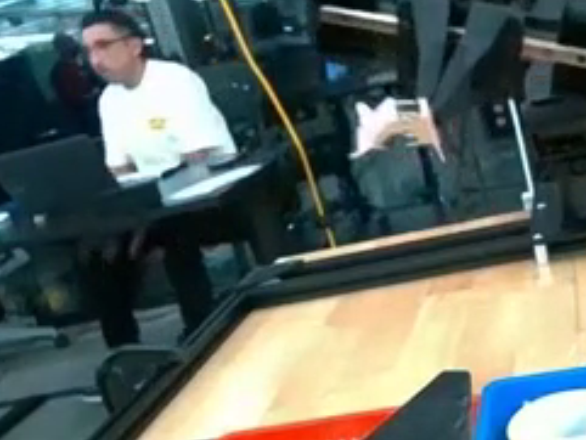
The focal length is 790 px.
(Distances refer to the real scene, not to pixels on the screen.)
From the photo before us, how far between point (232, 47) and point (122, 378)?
2894mm

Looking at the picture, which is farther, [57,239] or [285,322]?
[57,239]

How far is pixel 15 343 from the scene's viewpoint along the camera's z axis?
398.4cm

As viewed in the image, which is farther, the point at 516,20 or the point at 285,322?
the point at 285,322

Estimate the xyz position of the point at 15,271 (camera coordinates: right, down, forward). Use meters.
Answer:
(-1.208, 0.238, 3.840)

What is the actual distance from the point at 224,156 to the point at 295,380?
201.4 centimetres

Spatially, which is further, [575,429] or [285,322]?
[285,322]

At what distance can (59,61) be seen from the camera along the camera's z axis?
149.66 inches

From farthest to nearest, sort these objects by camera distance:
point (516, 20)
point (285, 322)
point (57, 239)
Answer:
point (57, 239), point (285, 322), point (516, 20)

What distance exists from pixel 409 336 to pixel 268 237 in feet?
6.008

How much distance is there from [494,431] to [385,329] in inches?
12.37

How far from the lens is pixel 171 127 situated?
2.569m

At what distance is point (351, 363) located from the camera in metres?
0.631

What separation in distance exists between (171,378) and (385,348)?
0.597 feet

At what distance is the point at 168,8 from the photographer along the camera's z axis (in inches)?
138.29

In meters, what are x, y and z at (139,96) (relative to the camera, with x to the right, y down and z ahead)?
(-0.448, -0.373, 2.572)

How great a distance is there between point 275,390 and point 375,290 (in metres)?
0.202

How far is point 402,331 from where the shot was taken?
26.02 inches

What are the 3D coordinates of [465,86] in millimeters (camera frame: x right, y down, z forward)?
(92, -72, 417)

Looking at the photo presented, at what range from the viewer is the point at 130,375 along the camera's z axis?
2.322ft

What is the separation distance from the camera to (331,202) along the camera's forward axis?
11.196 ft

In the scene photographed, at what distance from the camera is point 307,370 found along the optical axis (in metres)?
0.642

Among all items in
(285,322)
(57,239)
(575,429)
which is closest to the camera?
(575,429)
